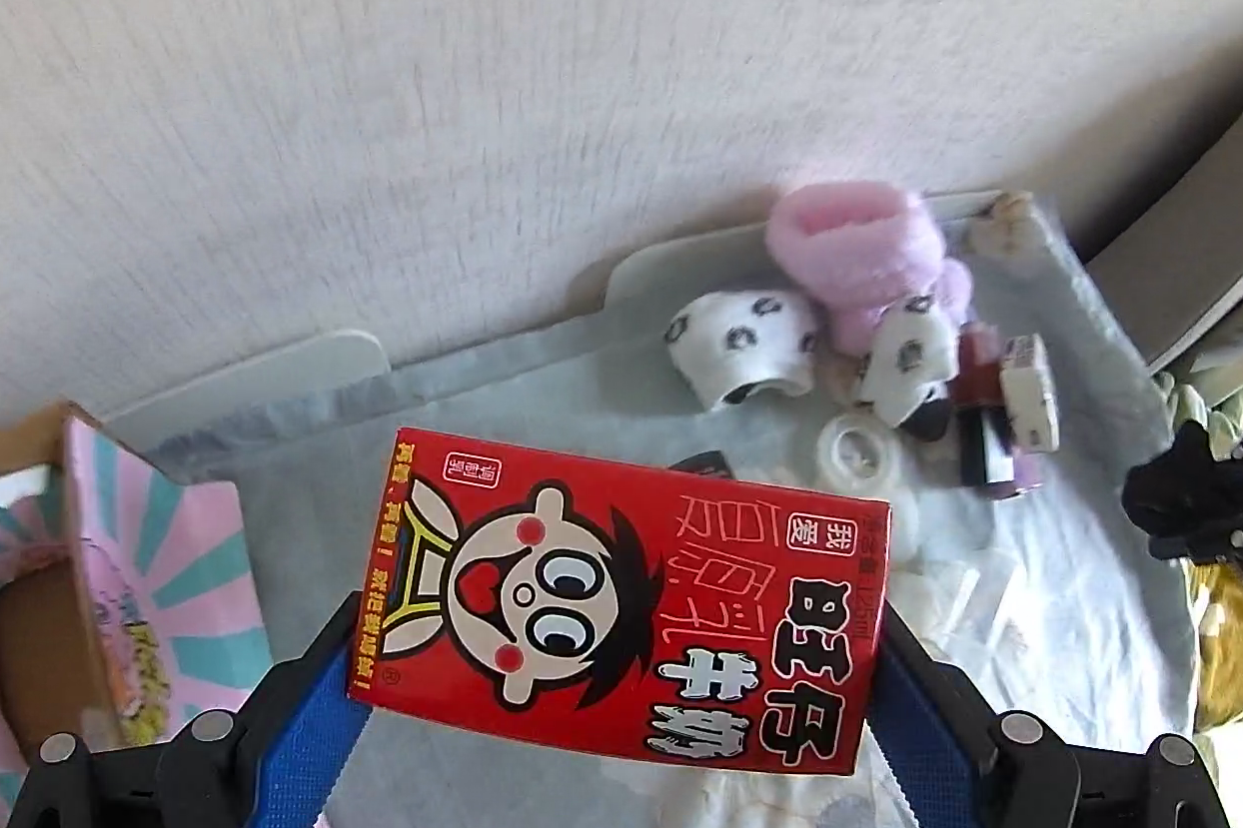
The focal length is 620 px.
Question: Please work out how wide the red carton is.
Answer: 4.6 cm

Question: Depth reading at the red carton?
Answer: 9.4 cm

